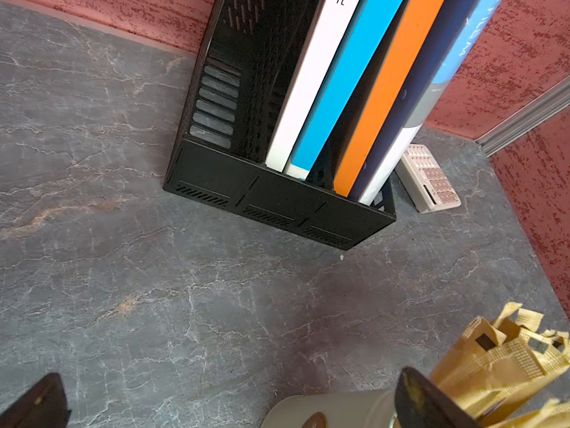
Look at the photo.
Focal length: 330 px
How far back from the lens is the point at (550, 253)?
0.751 m.
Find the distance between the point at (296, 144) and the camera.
0.318 m.
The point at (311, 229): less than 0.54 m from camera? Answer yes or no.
Yes.
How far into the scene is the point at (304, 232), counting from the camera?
0.425 m.
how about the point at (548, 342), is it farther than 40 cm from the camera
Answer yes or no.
No.
